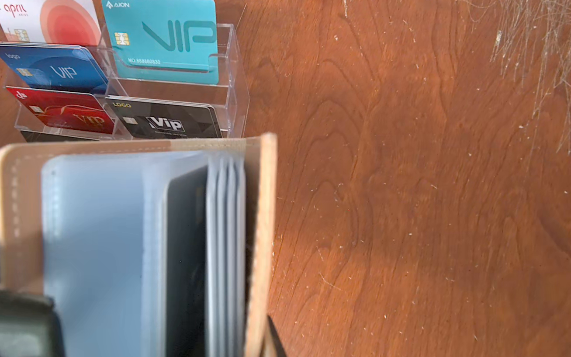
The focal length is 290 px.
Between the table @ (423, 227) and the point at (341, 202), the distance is 2.6 inches.
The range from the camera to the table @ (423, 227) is 10.4 inches.
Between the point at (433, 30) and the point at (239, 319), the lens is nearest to the point at (239, 319).
